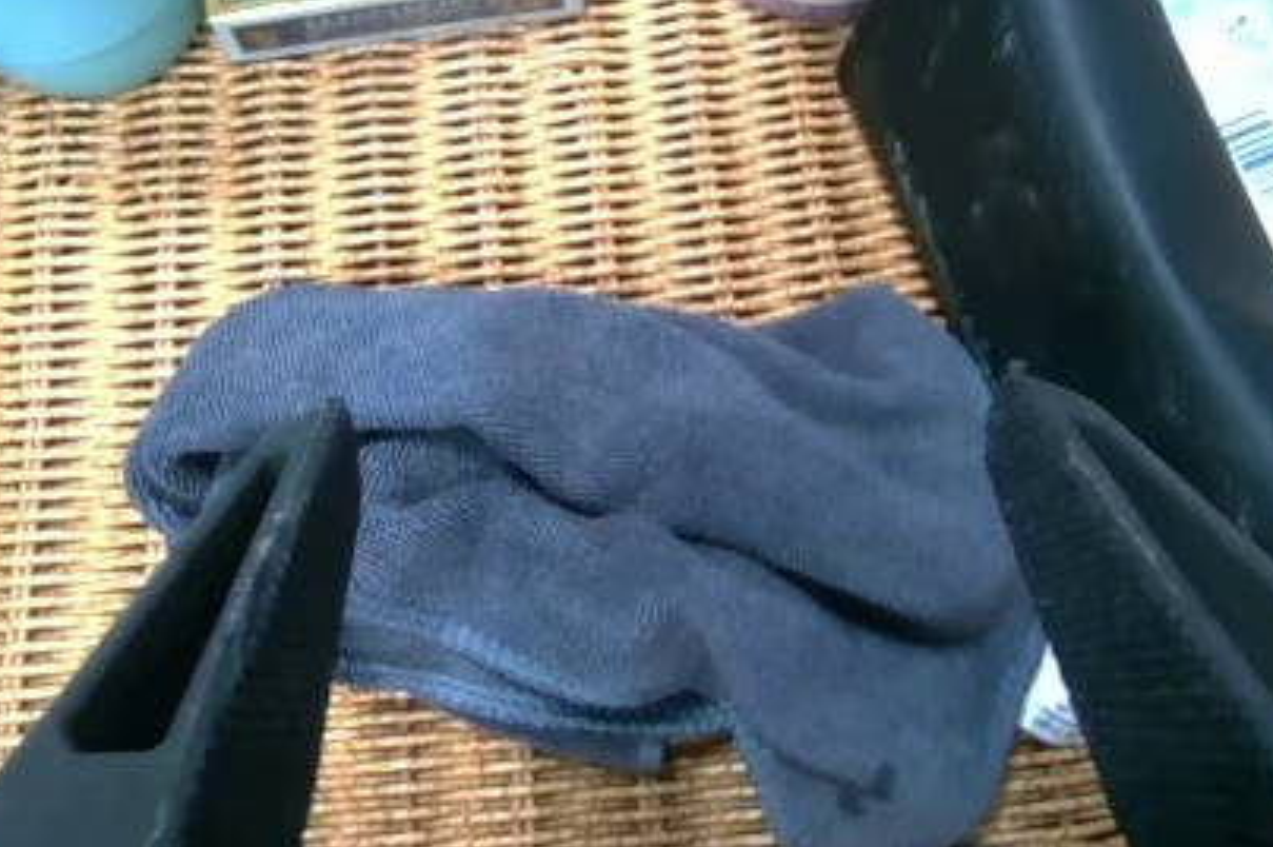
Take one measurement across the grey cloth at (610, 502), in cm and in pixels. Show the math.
True span: about 10.2 cm
Edges: (520, 734), (685, 313)
Span in pixels = sqrt((685 - 520)^2 + (734 - 313)^2) = 452 px
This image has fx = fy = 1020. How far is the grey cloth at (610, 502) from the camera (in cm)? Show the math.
Depth = focal length * true span / span in pixels = 1020 * 10.2 / 452 = 23.0 cm
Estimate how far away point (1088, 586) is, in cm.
10.6
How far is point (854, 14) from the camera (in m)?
0.269
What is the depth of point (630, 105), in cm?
27.3
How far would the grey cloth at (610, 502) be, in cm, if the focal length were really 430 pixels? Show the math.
Depth = focal length * true span / span in pixels = 430 * 10.2 / 452 = 9.7 cm
